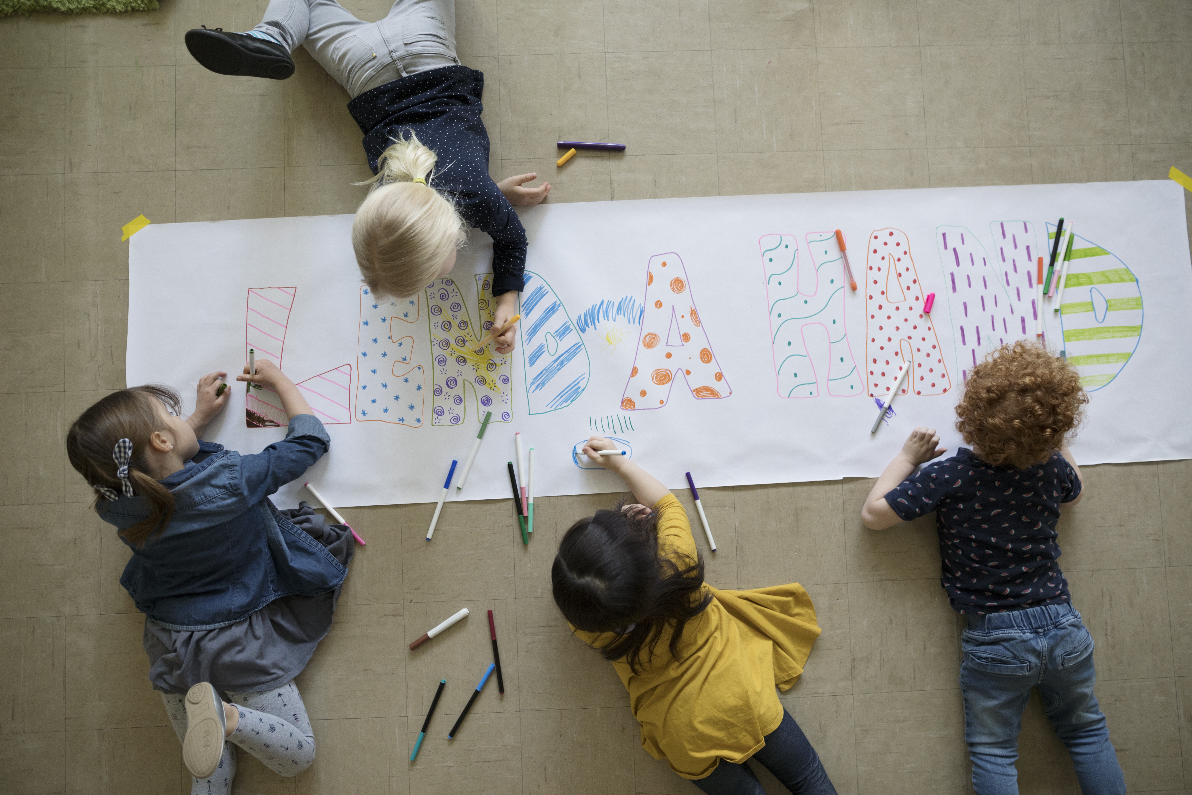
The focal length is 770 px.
Check whether the black and white sneaker seen at (x=239, y=54) lies at a greater depth than pixel (x=926, y=200). Write 1 for yes and 0 for no.
=> 0
Which is closer: pixel (x=684, y=184), the white sneaker seen at (x=203, y=731)?
=> The white sneaker seen at (x=203, y=731).
distance from camera to pixel (x=986, y=101)?
=> 1.55 meters.
Compute the depth of pixel (x=650, y=284) in camera coordinates.
=> 1.51 meters.
If you stretched a string from the white sneaker seen at (x=203, y=731) straight to the black and white sneaker seen at (x=239, y=54), how long would it be?
=> 1.13 meters.
